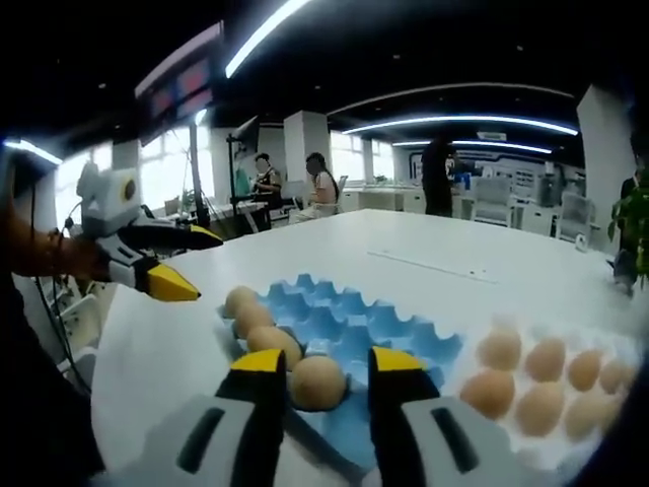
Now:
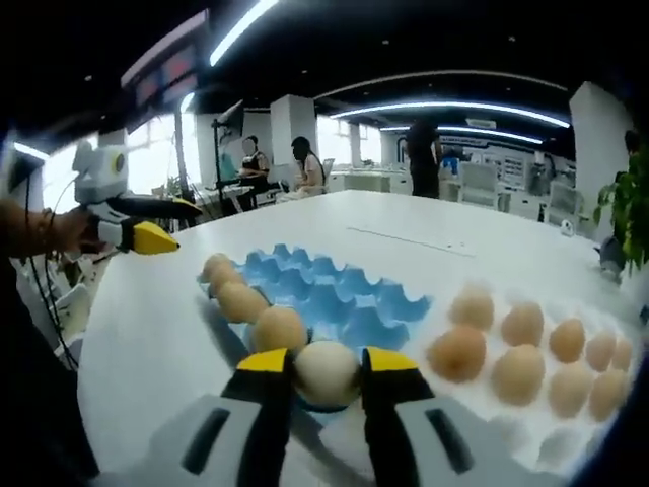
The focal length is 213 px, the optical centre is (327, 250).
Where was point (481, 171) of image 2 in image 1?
[493, 186]
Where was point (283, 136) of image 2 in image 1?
[296, 152]
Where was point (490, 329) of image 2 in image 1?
[517, 366]
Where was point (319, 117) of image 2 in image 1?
[333, 133]
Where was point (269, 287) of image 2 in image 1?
[298, 327]
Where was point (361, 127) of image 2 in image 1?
[374, 142]
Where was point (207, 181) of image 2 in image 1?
[221, 195]
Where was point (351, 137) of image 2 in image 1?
[364, 153]
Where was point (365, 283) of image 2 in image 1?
[396, 320]
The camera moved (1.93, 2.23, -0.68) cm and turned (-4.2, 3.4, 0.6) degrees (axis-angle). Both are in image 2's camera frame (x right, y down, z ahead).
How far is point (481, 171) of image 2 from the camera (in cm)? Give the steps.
Match in image 1: (493, 186)
Lens distortion: too large to triangulate
Depth by eye ≈ 171.5 cm
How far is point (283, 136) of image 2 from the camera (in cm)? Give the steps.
Match in image 1: (296, 152)
Lens distortion: too large to triangulate
Depth by eye ≈ 383.6 cm
